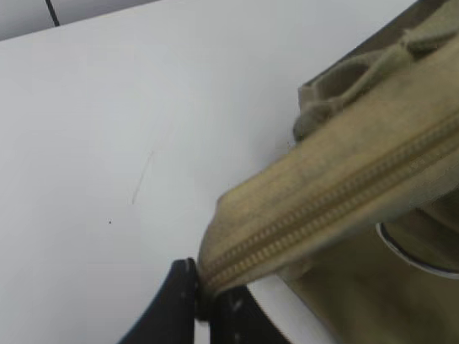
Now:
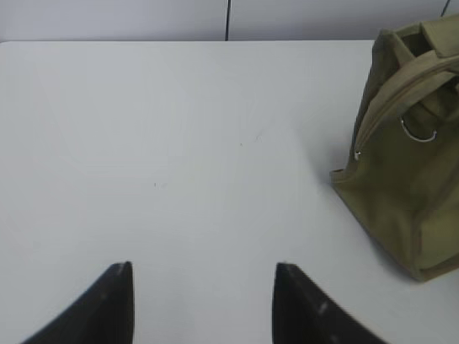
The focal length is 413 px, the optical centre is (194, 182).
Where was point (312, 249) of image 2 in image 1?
out of view
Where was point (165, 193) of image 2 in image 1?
out of view
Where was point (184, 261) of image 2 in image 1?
out of view
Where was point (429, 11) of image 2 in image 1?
out of view
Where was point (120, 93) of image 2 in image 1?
out of view
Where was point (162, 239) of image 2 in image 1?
out of view
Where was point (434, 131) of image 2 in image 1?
out of view
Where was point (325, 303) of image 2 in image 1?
on the gripper
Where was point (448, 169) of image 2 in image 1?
out of view
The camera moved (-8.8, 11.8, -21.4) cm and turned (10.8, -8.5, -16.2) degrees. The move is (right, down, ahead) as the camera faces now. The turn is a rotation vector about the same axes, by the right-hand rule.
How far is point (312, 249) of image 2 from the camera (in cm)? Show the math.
Match in image 1: out of view, so can't triangulate
Estimated depth ≈ 42.0 cm
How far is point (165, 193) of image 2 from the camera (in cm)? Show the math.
Match in image 1: out of view, so can't triangulate
Estimated depth ≈ 47.0 cm
